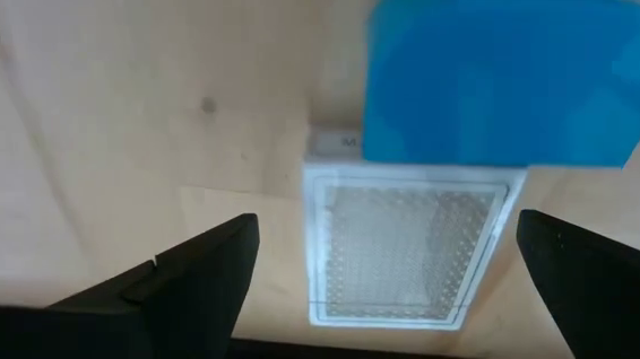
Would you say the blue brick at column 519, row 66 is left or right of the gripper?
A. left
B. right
B. right
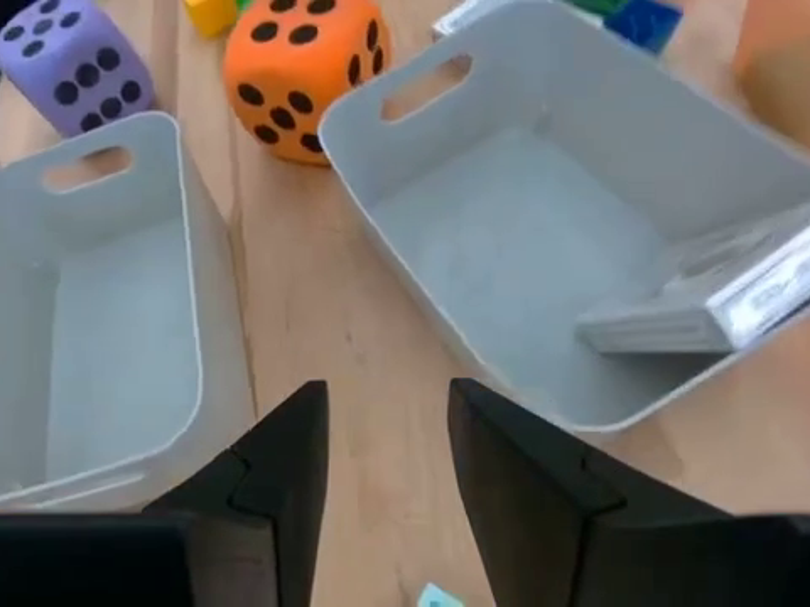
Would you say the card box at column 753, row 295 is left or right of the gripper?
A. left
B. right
B. right
